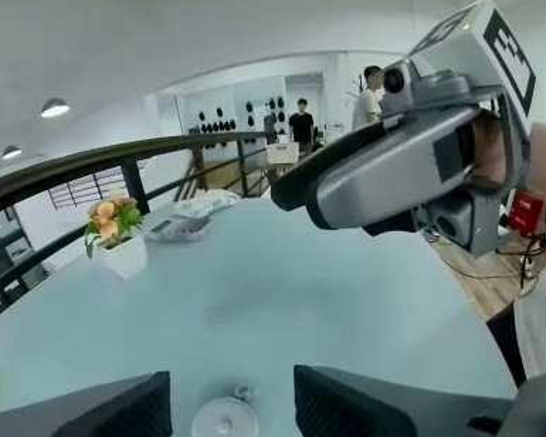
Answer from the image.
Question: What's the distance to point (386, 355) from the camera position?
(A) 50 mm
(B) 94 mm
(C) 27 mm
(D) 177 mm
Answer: D

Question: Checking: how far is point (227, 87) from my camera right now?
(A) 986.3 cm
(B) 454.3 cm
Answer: B

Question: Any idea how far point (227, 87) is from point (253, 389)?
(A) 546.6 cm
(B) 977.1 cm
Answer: A

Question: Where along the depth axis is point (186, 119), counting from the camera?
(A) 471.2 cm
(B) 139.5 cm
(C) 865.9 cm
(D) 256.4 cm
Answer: A

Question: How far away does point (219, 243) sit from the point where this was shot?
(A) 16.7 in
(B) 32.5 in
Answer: A

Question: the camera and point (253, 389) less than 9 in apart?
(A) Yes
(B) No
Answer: A

